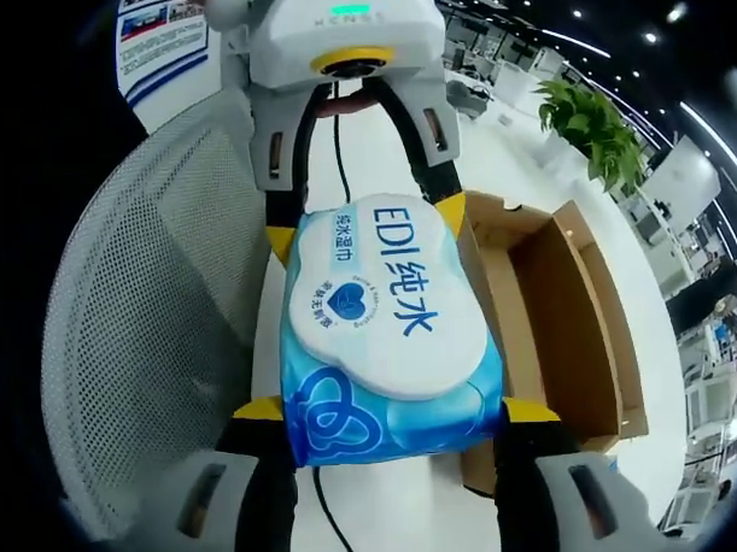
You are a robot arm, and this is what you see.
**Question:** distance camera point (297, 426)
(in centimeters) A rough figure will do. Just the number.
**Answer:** 7

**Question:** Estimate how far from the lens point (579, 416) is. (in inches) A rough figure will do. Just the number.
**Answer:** 7

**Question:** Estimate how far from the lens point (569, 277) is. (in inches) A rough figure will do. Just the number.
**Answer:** 9

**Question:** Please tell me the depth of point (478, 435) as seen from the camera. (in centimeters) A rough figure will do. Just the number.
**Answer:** 7

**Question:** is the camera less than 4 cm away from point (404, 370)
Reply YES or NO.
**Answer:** NO

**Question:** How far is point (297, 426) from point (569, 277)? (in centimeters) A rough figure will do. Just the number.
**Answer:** 31

